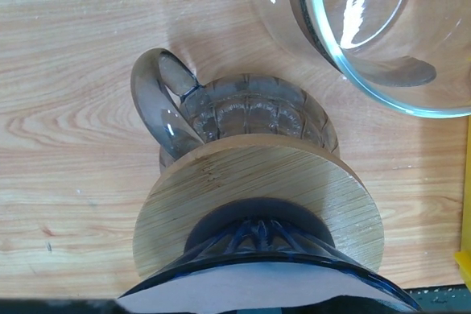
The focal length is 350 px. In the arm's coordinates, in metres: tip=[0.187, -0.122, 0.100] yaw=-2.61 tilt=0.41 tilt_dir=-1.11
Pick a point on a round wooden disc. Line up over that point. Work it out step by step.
Round wooden disc: at (249, 165)
Spot straight below the gripper: (254, 156)
Error right in the picture ≈ -0.004 m
Error up in the picture ≈ 0.040 m (measured parallel to the ground, though from here the point appears below the landing spot)
Picture right, in the arm's axes = (cos(yaw), sin(yaw)) = (cos(-2.61), sin(-2.61)) = (-0.862, -0.507)
Picture up, in the arm's axes = (-sin(yaw), cos(yaw)) = (0.507, -0.862)
Move = error right × picture right + error up × picture up = -0.004 × (-0.862, -0.507) + 0.040 × (0.507, -0.862) = (0.024, -0.032) m
New position = tip + move = (0.187, -0.122) + (0.024, -0.032) = (0.211, -0.154) m
Length of the move = √(0.024² + (-0.032)²) = 0.040 m
Lined up already (within 0.02 m)? 0.040 ≥ 0.02, so no
